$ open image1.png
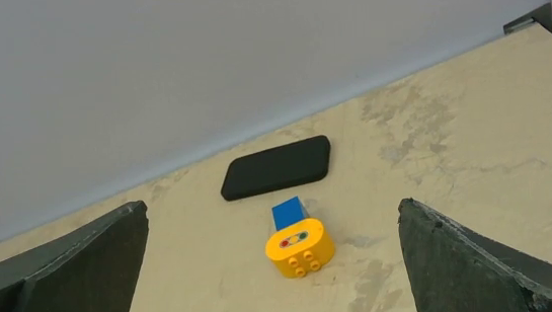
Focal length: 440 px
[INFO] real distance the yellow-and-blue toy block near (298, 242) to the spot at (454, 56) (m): 0.384
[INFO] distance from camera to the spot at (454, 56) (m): 0.631
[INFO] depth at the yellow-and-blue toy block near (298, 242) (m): 0.428
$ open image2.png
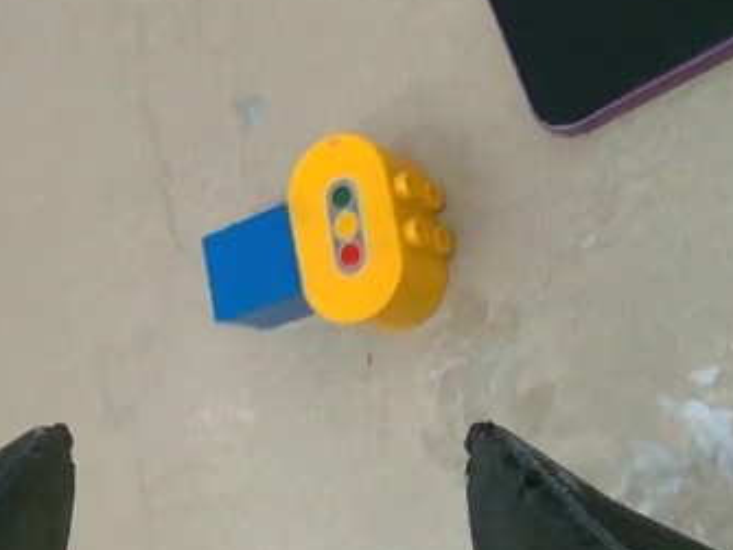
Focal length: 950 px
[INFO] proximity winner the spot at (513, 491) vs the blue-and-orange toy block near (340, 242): spot at (513, 491)
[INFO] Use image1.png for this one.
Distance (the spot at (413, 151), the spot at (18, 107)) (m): 0.589
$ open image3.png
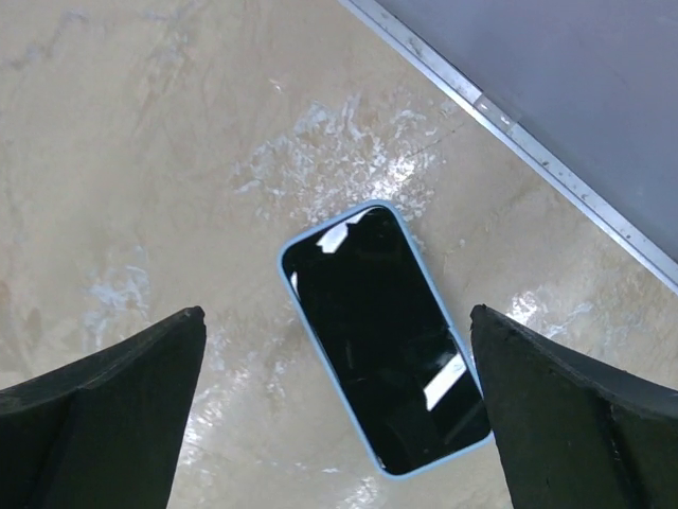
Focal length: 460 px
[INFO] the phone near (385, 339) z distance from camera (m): 0.256
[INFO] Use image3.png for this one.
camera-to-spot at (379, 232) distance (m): 0.254
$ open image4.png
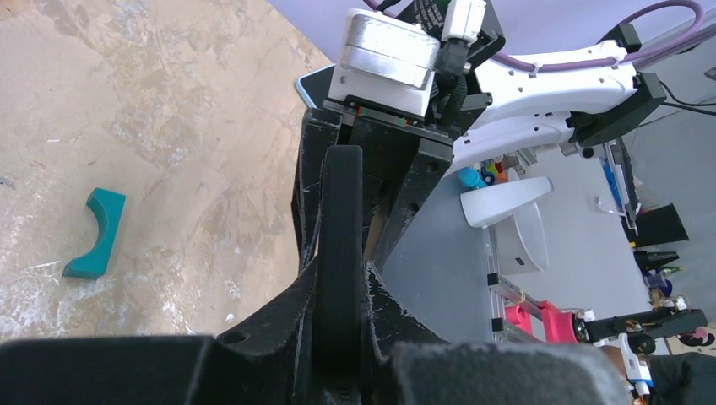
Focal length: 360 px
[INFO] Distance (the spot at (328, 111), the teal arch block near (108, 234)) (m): 0.241
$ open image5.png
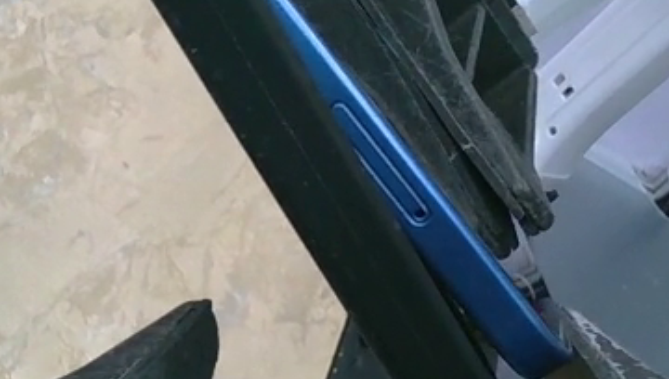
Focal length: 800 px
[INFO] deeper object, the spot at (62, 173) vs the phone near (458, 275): spot at (62, 173)
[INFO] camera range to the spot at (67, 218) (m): 0.548
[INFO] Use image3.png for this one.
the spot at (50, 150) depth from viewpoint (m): 0.282
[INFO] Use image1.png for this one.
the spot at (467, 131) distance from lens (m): 0.482
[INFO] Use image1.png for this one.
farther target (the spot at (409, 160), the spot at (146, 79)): spot at (146, 79)
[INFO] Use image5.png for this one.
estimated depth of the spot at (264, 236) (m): 0.607
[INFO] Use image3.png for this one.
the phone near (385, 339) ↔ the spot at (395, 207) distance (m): 0.075
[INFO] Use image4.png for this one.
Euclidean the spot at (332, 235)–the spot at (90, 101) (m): 0.389
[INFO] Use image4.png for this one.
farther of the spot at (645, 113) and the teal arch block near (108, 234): spot at (645, 113)
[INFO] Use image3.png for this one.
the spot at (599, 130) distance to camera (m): 0.219
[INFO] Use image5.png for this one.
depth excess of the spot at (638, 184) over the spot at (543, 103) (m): 0.345
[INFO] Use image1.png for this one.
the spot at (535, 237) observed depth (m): 0.357
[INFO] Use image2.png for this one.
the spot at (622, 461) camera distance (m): 0.286
